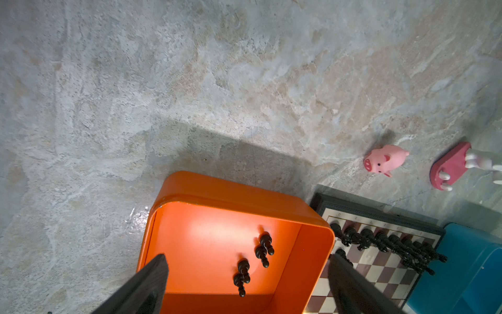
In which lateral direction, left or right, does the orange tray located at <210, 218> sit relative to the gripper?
left

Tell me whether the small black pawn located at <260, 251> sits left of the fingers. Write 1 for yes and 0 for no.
0

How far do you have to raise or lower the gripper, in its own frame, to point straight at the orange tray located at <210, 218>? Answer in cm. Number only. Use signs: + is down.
5.9

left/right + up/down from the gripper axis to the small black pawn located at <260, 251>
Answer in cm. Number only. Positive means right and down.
1.8, 11.0

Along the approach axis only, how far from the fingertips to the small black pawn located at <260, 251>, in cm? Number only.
9.3

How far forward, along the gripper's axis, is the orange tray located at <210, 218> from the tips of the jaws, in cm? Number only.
9.4

